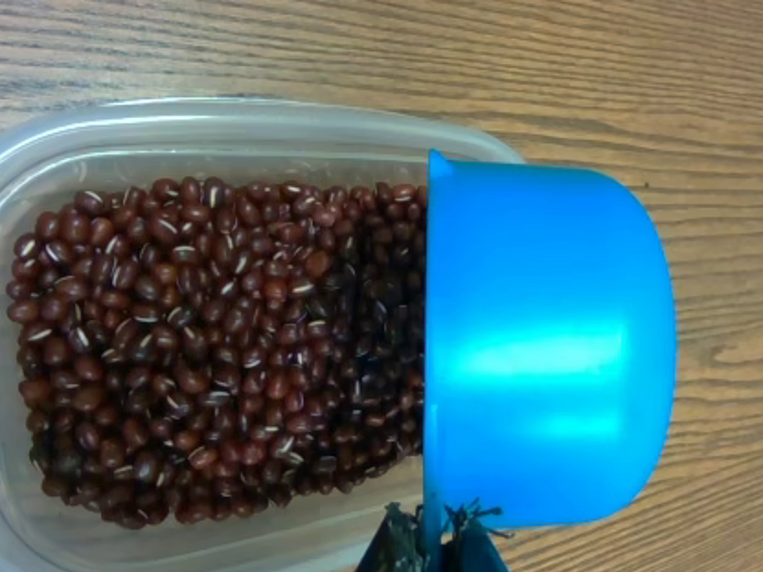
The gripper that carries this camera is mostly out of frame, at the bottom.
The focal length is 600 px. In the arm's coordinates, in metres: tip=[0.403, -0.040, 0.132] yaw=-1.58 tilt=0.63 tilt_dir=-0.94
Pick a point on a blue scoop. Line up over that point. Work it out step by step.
Blue scoop: pixel (552, 322)
Spot straight below the gripper: (298, 434)
Gap right in the picture ~ 0.018 m
Gap up in the picture ~ 0.036 m
Picture right, in the arm's axes = (cos(yaw), sin(yaw)) = (cos(-1.58), sin(-1.58)) = (-0.009, -1.000)
Picture up, in the arm's axes = (-sin(yaw), cos(yaw)) = (1.000, -0.009)
Move = gap right * picture right + gap up * picture up = 0.018 * (-0.009, -1.000) + 0.036 * (1.000, -0.009) = (0.036, -0.018) m
Target = tip + move = (0.403, -0.040) + (0.036, -0.018) = (0.439, -0.058) m
Length of the move = sqrt(0.036**2 + (-0.018)**2) = 0.040 m
Lined up before the move (within 0.02 m)? 0.040 >= 0.02, so no
